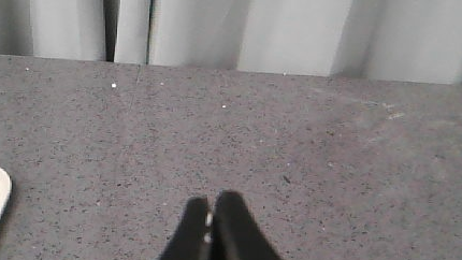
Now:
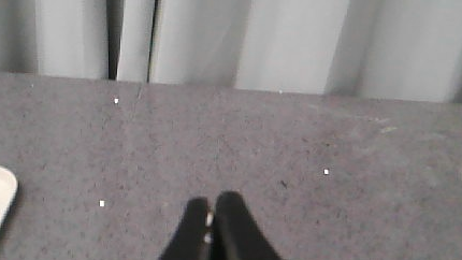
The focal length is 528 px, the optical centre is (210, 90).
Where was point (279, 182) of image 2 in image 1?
[282, 176]
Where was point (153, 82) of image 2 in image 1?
[152, 64]
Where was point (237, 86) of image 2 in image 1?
[240, 68]
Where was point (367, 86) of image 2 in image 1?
[375, 67]
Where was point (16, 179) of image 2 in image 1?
[10, 178]
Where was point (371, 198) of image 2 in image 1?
[376, 194]
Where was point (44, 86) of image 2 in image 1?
[39, 70]
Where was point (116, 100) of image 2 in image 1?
[114, 85]
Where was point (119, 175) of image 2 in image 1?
[117, 172]
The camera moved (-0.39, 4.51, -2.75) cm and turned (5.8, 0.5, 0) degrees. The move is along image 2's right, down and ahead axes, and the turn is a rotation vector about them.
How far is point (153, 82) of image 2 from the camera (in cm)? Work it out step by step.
In image 1: (152, 64)
Lens distortion: small
With the camera's turn undone = (152, 64) rotated by (-5.8, -0.5, 0) degrees = (147, 117)
Disparity in y = 117 - 82 = 35 px
Pixels from centre = 117 - 90 = 27 px
Depth = (focal length * move down - pixels from centre * move ahead) / disparity = (528 * 4.51 - 27 * (-2.75)) / 35 = (2381.28 - (-74.25)) / 35 = 2455.53 / 35 = 70.2 cm
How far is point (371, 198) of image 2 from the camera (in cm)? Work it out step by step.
In image 1: (376, 194)
Lens distortion: small
With the camera's turn undone = (376, 194) rotated by (-5.8, -0.5, 0) degrees = (375, 250)
Disparity in y = 250 - 198 = 52 px
Pixels from centre = 250 - 90 = 160 px
Depth = (focal length * move down - pixels from centre * move ahead) / disparity = (528 * 4.51 - 160 * (-2.75)) / 52 = (2381.28 - (-440)) / 52 = 2821.28 / 52 = 54.3 cm
